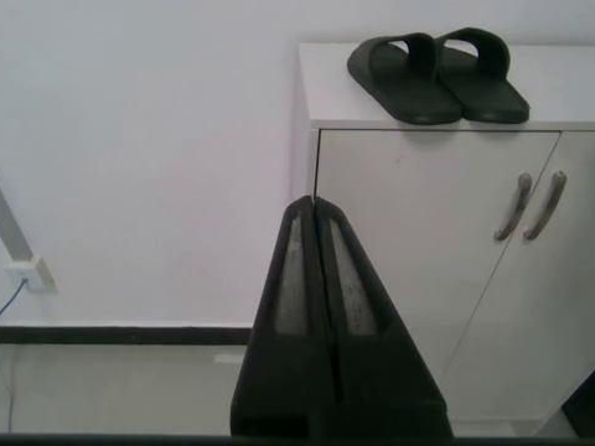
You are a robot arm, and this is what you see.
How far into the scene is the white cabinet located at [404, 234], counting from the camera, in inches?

17.9 inches

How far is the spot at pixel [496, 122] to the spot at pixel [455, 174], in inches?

2.4 inches

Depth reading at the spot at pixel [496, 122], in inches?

14.6 inches

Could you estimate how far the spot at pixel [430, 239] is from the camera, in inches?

18.3 inches

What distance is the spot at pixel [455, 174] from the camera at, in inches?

16.2 inches

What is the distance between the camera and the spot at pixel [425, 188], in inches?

16.5 inches

